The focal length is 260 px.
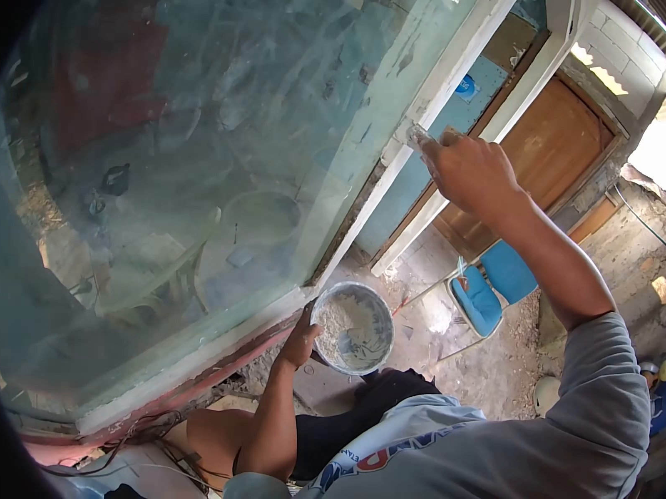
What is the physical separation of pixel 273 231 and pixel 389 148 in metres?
1.397

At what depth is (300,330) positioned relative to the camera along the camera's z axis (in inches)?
18.38

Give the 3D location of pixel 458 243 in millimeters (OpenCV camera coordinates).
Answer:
(1157, -50, 2175)

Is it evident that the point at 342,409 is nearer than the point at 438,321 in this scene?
Yes

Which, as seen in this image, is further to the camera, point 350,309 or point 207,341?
point 350,309

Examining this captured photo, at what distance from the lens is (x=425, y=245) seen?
6.698ft

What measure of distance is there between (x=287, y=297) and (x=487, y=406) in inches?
68.19

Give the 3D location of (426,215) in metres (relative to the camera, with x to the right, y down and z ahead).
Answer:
(0.474, -0.171, 1.238)

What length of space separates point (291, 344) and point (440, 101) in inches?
18.56

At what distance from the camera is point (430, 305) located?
1.711m

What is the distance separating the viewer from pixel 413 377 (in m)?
0.678

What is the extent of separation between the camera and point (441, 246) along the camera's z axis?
2083mm

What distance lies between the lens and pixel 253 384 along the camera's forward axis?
2.185ft

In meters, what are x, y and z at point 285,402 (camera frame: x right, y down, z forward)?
(-0.091, 0.272, 0.391)

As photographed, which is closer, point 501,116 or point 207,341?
point 207,341

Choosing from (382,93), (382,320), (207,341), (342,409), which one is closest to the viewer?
(382,93)

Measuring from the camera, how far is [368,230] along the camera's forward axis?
147.4cm

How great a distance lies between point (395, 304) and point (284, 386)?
131.2 cm

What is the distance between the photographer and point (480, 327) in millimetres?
1198

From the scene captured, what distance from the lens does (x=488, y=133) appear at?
2.697ft

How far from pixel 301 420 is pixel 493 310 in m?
1.371

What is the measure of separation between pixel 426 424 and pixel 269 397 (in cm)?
28.1

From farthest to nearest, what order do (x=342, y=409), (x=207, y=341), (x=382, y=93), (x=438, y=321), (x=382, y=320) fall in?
(x=438, y=321) → (x=342, y=409) → (x=382, y=320) → (x=207, y=341) → (x=382, y=93)
